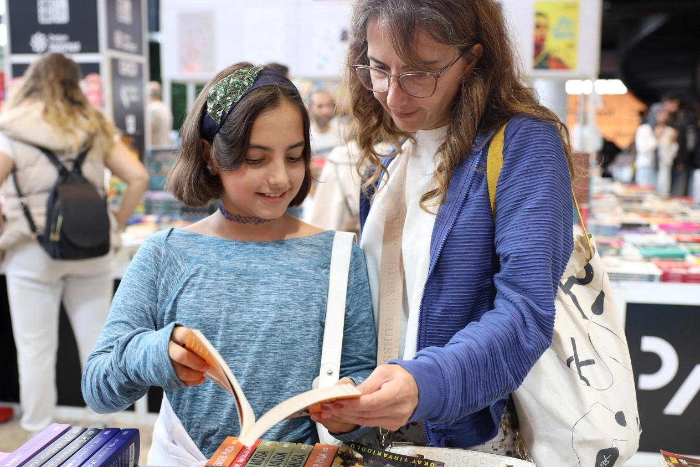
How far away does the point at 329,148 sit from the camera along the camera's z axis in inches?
153

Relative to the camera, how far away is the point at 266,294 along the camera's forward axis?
4.04 ft

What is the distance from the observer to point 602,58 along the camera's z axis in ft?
83.7

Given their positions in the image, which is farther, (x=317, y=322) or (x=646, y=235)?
(x=646, y=235)

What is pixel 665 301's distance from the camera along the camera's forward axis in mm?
3041

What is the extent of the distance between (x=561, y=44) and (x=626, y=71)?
1887cm

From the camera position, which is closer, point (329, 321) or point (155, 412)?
point (329, 321)

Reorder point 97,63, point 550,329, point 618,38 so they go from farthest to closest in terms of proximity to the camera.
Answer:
point 618,38, point 97,63, point 550,329

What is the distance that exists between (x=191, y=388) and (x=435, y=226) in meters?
0.54

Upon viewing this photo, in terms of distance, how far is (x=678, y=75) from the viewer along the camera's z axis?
21468 mm

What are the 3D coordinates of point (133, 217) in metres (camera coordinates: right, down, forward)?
(-1.42, -0.11, 4.40)

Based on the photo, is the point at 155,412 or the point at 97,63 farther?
the point at 97,63

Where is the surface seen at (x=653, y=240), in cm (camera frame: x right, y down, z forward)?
(170, 4, 387)

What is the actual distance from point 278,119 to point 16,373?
3.16 meters

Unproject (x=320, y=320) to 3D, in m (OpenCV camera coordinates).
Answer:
(-0.05, 0.16, 1.24)

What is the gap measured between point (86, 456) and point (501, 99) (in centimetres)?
86

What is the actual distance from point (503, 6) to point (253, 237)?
65 cm

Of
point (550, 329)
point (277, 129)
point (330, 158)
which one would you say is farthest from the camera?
point (330, 158)

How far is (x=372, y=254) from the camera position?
1313 millimetres

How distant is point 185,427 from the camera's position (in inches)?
49.0

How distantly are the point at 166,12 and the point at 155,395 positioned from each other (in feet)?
11.7

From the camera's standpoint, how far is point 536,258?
1.01 meters

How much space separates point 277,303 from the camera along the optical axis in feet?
4.03
